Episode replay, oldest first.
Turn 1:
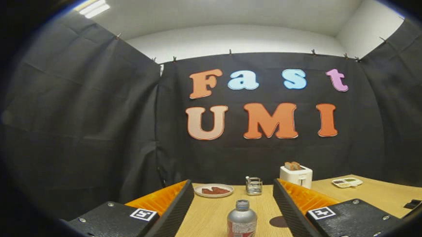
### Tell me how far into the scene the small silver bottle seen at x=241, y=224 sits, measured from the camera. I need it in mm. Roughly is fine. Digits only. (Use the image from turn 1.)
298

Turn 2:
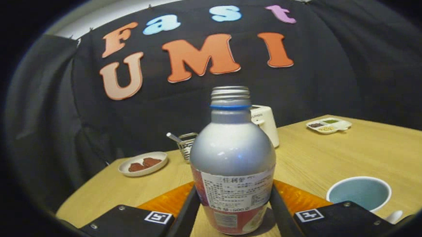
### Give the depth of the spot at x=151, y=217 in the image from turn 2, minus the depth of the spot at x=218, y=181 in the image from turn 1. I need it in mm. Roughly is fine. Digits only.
-866

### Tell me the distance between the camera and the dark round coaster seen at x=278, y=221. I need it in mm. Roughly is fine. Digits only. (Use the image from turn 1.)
395

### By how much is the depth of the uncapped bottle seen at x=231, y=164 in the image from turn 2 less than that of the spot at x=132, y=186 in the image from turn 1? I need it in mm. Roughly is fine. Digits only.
758

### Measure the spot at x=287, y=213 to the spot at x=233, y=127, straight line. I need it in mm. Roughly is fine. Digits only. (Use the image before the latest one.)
885

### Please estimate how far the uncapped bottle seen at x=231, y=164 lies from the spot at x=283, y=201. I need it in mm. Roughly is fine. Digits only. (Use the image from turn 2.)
50

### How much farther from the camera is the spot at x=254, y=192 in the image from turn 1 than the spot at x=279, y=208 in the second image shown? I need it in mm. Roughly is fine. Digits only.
596

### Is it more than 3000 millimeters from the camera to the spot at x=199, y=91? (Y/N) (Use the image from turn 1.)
N

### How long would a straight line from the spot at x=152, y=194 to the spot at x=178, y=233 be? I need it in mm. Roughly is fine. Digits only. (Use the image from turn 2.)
327

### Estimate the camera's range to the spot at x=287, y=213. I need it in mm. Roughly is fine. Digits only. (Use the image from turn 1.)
87

